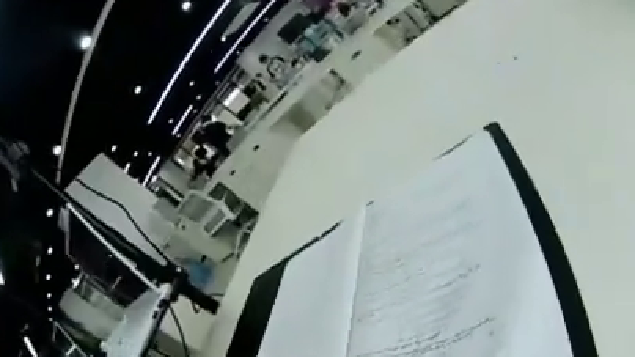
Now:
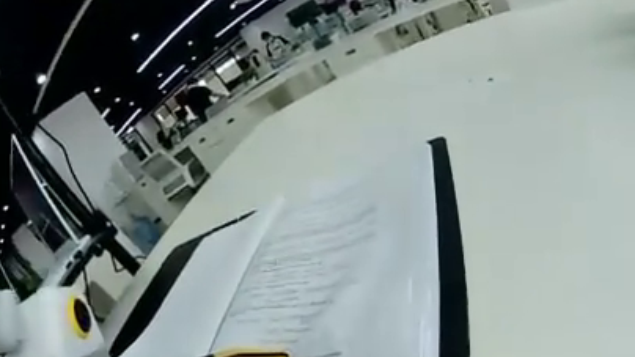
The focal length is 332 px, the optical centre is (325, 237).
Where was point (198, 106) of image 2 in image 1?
[218, 141]
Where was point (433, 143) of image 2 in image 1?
[489, 129]
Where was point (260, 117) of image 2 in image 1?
[288, 137]
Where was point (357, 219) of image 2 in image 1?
[450, 209]
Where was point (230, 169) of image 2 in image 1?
[284, 191]
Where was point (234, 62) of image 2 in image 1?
[240, 91]
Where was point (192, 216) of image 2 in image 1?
[262, 244]
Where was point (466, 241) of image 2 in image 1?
[550, 206]
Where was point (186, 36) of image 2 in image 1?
[186, 78]
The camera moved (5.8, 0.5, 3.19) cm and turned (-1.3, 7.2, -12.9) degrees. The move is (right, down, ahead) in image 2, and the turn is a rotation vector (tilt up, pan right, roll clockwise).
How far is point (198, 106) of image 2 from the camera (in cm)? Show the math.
In image 1: (218, 141)
Lens distortion: too large to triangulate
Estimated depth ≈ 440.0 cm
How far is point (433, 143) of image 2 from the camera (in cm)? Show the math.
In image 1: (489, 129)
Lens distortion: too large to triangulate
Estimated depth ≈ 32.8 cm
